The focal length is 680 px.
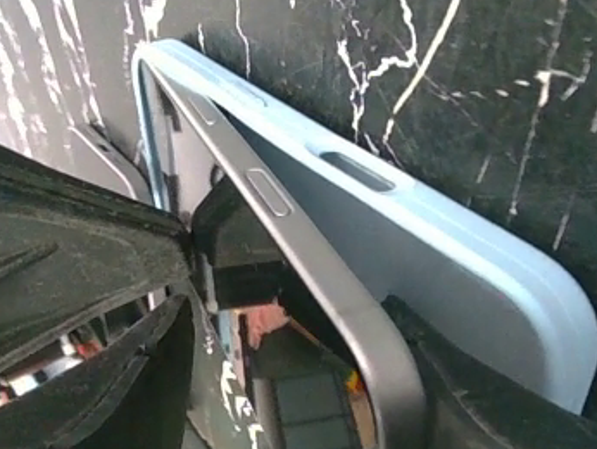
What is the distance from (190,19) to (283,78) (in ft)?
0.146

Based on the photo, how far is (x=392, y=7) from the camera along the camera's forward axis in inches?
4.78

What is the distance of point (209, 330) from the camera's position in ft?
0.877

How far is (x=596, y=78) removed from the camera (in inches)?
3.71

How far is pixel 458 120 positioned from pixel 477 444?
0.200 ft

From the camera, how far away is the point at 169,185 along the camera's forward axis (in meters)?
0.242

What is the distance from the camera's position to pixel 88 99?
0.289m

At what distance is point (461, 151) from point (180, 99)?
0.254 ft

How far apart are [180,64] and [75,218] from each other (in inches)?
1.89

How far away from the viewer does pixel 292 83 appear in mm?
157

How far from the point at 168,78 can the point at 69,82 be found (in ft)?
0.463

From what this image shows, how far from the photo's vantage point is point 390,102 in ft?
0.429

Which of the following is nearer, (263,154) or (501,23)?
(501,23)

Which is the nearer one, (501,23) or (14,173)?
(501,23)

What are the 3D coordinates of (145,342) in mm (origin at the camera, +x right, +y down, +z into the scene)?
(-26, 20, 113)

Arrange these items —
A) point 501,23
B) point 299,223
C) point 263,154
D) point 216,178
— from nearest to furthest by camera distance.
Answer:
point 501,23, point 299,223, point 263,154, point 216,178

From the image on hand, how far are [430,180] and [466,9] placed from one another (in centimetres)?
3.4

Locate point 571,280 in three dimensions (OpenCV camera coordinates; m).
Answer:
(0.044, 0.009, 0.108)

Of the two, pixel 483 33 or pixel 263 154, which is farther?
pixel 263 154

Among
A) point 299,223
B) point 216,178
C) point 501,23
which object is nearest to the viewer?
point 501,23

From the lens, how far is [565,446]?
7.0cm

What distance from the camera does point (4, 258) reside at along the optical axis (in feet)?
0.560

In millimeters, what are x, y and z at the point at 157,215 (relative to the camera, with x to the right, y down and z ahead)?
(-38, -3, 182)
